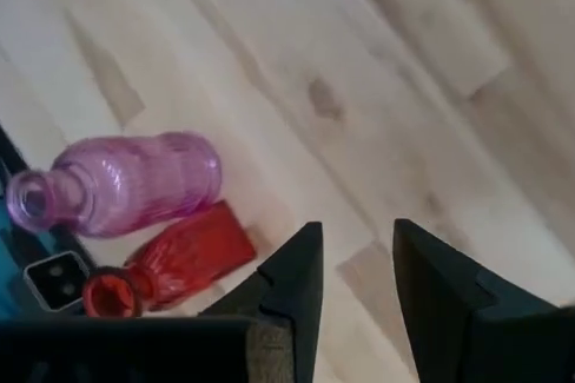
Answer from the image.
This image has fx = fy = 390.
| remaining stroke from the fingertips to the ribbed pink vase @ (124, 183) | 101 millimeters |
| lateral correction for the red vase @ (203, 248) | left |
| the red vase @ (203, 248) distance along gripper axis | 122 millimeters |
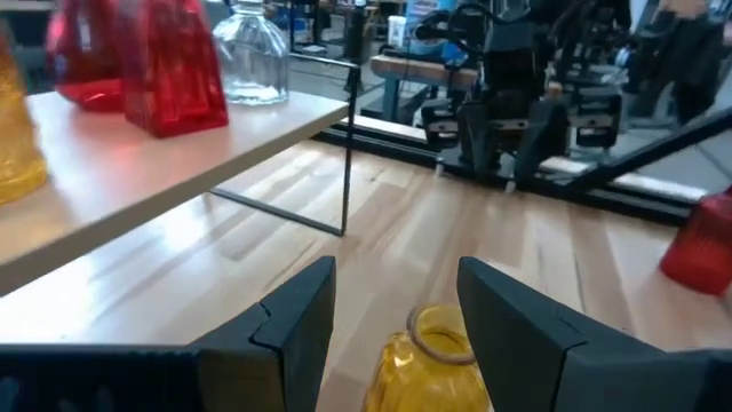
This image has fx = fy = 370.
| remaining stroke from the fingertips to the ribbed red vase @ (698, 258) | 240 millimeters |
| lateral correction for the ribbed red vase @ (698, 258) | right |
